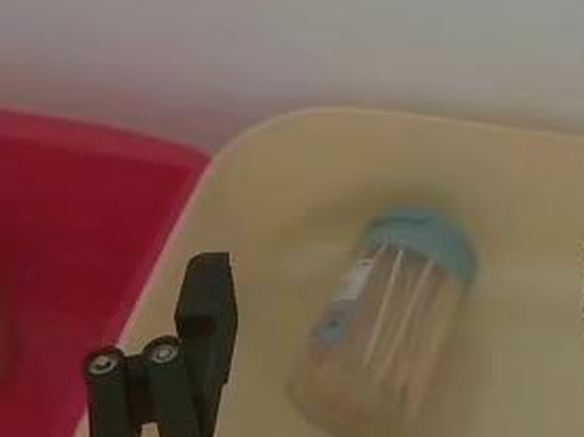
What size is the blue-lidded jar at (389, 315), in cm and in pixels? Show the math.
Physical span ≈ 9.7 cm
Endpoints: (338, 436), (434, 211)
Span in pixels = sqrt((434 - 338)^2 + (436 - 211)^2) = 245 px
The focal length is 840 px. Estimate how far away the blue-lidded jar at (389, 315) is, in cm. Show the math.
Distance from the camera = focal length * physical span / span in pixels = 840 * 9.7 / 245 = 33.3 cm
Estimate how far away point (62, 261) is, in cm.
36.8
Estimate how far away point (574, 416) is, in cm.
32.5
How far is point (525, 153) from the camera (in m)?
0.328
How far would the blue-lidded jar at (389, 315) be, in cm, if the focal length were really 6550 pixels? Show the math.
Distance from the camera = focal length * physical span / span in pixels = 6550 * 9.7 / 245 = 259.3 cm
